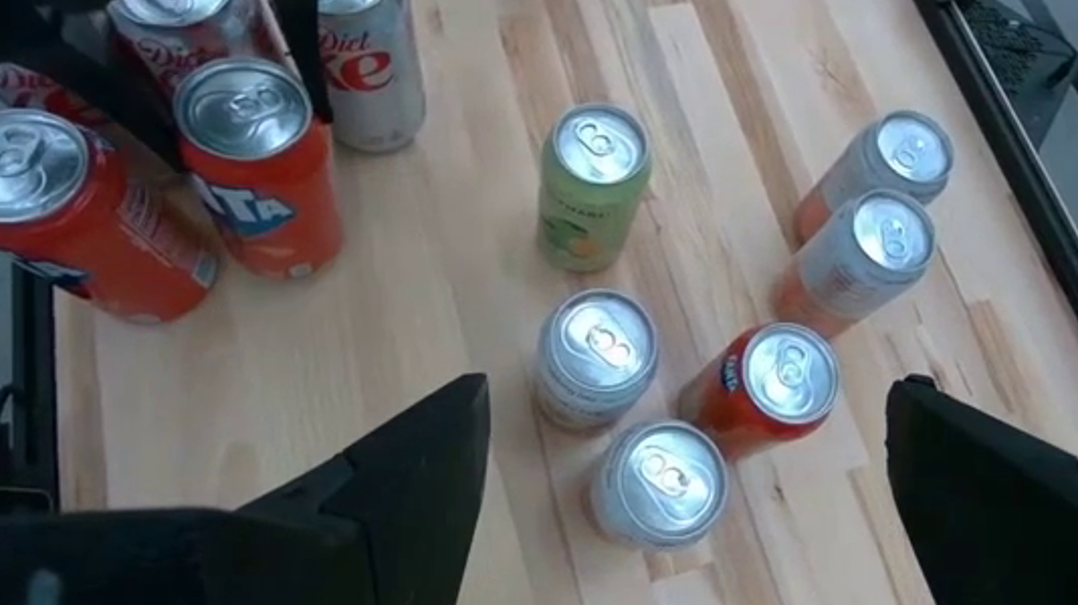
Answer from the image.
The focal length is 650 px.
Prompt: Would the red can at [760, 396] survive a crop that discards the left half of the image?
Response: Yes.

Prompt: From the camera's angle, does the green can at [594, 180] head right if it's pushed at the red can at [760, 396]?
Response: Yes.

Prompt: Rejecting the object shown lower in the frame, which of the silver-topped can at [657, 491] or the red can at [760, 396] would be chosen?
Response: The red can.

